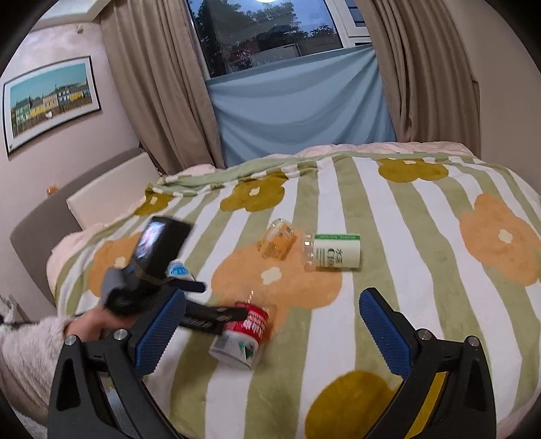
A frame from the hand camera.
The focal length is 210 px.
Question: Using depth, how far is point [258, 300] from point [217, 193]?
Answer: Somewhere around 54.1 cm.

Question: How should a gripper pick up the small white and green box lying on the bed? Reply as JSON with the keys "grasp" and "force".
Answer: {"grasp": "close the jaws on two opposite sides of the box", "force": "gentle, so the box is not crushed"}

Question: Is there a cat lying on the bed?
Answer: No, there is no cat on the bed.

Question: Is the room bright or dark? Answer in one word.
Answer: Bright

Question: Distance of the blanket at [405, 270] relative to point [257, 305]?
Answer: I get 25.2 cm.

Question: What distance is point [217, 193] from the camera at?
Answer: Roughly 76.8 cm.

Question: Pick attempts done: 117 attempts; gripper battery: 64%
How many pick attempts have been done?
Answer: 117 pick attempts have been done.

